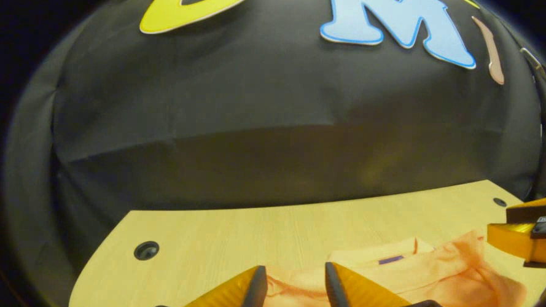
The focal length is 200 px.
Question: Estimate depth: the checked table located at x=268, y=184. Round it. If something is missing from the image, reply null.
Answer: null

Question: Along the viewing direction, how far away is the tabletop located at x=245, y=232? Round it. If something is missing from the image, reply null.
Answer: approximately 31 centimetres

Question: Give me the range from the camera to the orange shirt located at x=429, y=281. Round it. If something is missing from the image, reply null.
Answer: approximately 14 centimetres

